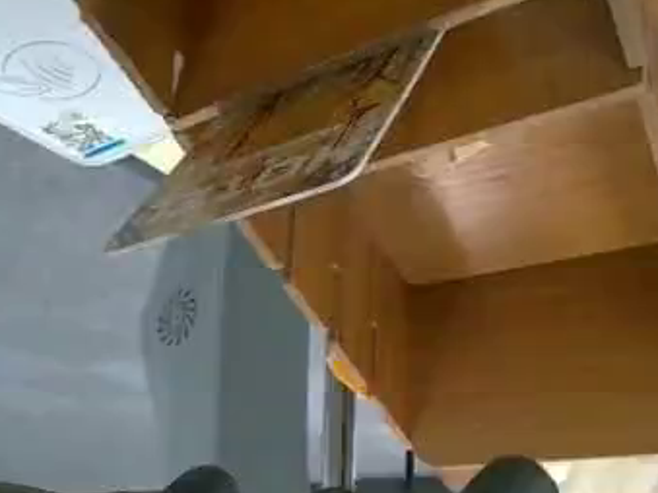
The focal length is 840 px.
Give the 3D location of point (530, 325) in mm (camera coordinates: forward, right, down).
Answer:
(251, 60, 24)

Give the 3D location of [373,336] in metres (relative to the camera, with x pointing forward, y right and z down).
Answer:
(0.252, 0.013, 0.027)

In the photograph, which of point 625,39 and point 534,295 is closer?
point 625,39

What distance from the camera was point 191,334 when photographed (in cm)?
123.1

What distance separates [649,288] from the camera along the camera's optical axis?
0.238m

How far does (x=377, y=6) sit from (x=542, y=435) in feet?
0.430

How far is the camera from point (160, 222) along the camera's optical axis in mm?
148

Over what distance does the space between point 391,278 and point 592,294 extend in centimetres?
6.1

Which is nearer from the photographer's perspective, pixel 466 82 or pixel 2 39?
pixel 466 82

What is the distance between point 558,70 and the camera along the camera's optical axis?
0.547 feet

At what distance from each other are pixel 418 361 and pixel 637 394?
0.067m

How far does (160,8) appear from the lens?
0.189 meters

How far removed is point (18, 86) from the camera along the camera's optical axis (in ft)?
0.877

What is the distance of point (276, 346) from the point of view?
1.255 m

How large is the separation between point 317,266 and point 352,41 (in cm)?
8.2

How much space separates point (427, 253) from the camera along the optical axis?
0.867 feet

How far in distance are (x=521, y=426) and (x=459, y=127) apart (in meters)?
0.104

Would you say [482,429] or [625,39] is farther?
[482,429]

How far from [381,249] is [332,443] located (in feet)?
3.752

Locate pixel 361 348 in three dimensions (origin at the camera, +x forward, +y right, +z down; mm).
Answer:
(245, 10, 30)

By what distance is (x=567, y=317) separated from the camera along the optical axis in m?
0.247
